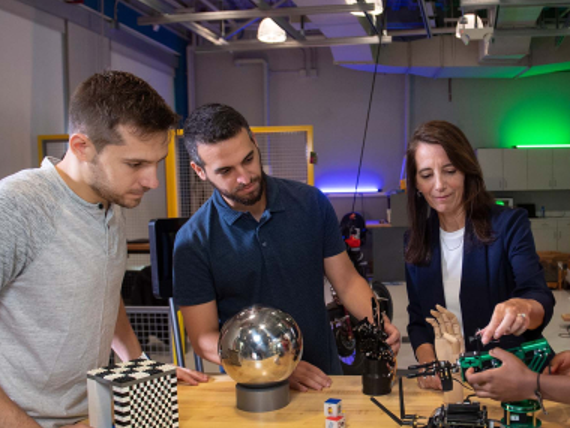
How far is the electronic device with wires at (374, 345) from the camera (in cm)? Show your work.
Edges: (371, 300), (390, 391)
Real size ~ 26.5 cm
Size in the image = sqrt((390 - 371)**2 + (391 - 300)**2) = 93 px
Focal length ~ 590 px
Distance from the camera = focal length * real size / size in the image = 590 * 26.5 / 93 = 168.1 cm
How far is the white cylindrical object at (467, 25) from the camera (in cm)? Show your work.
Edges: (455, 26), (484, 25)
Real size ~ 30.8 cm
Size in the image = sqrt((484 - 455)**2 + (26 - 25)**2) = 29 px
Distance from the camera = focal length * real size / size in the image = 590 * 30.8 / 29 = 626.6 cm
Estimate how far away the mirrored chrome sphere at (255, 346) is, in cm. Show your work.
Edges: (218, 345), (303, 345)
Real size ~ 22.2 cm
Size in the image = 303 - 218 = 85 px
Distance from the camera = focal length * real size / size in the image = 590 * 22.2 / 85 = 154.1 cm
